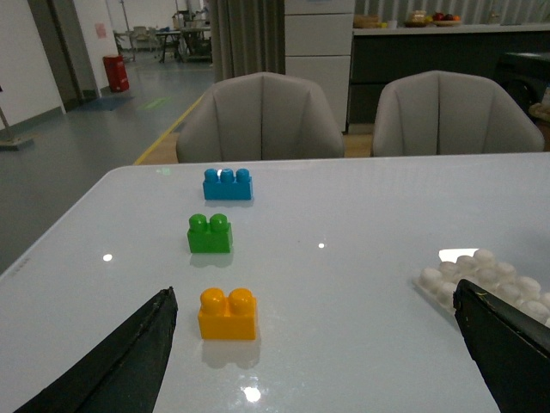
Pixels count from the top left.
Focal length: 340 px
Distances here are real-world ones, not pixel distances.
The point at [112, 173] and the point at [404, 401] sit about 818 mm from each other.
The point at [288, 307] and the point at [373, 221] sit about 262 mm from each other.
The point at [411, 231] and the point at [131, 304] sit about 460 mm from each other.
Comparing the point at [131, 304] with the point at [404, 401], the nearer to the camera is the point at [404, 401].
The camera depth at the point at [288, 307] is 447 mm.
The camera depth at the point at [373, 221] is 624 mm.
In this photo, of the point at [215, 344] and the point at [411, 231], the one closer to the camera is the point at [215, 344].
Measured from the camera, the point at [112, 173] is 875 mm away.
